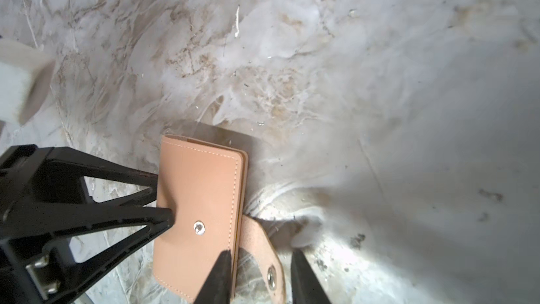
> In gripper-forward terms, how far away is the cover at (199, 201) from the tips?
0.055 m
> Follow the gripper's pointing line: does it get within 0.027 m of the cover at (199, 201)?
no
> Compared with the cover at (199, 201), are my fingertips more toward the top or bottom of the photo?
bottom
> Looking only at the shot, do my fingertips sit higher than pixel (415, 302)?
yes
